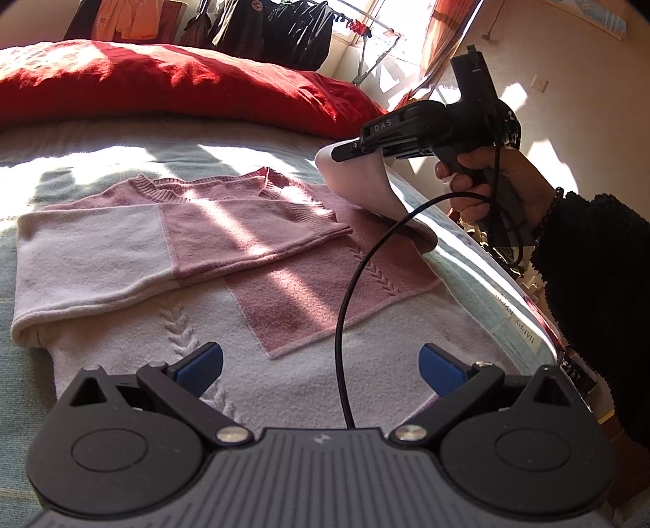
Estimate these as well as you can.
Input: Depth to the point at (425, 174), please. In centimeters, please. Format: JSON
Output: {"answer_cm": 178.7}
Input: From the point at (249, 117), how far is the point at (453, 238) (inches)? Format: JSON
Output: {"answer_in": 21.2}
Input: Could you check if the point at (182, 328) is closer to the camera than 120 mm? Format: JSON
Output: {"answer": false}
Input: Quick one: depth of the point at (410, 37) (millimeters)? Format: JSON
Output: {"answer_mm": 1666}
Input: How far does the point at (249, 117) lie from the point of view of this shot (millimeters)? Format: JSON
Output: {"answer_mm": 627}
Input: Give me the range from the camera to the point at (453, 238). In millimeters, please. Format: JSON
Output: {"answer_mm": 612}
